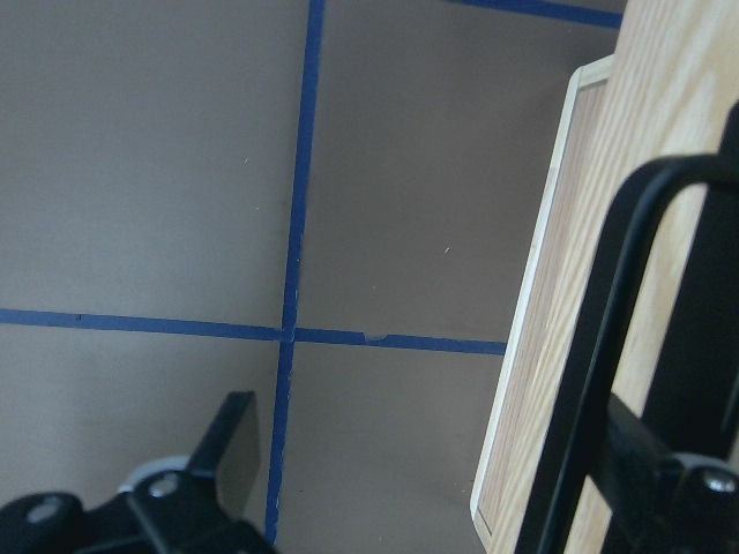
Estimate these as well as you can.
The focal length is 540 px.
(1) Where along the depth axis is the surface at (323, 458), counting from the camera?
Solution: 39.9 centimeters
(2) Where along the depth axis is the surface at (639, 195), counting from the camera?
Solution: 11.8 centimeters
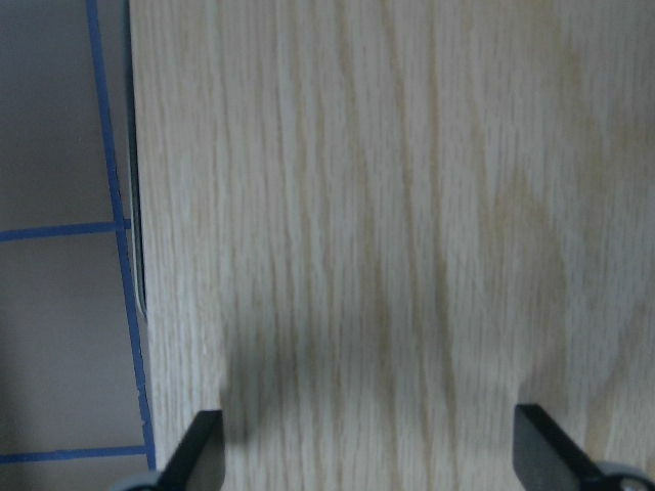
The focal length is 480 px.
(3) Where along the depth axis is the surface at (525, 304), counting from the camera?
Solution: 14.8 centimeters
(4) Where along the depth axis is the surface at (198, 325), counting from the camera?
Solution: 15.6 centimeters
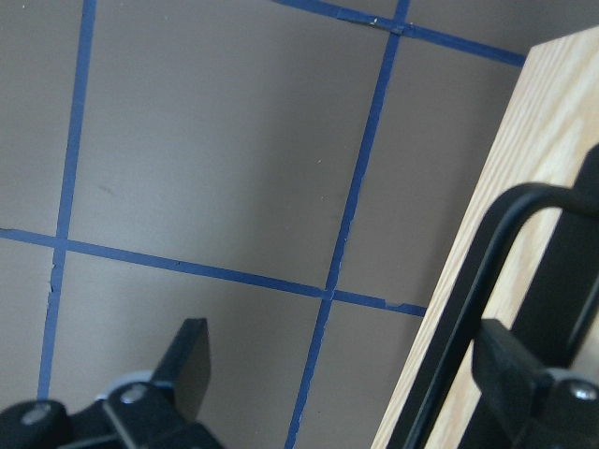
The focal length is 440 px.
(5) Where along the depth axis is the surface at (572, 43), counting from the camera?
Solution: 25.9 centimeters
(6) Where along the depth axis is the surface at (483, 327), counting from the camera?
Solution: 13.5 centimeters
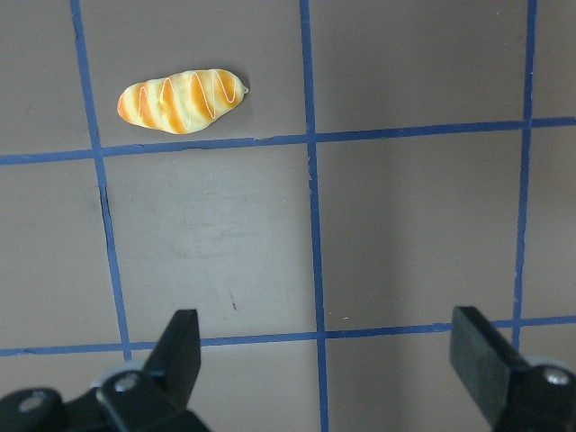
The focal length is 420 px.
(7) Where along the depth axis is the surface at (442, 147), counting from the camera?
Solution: 46.9 centimeters
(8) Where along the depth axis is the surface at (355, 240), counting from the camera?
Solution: 49.2 centimeters
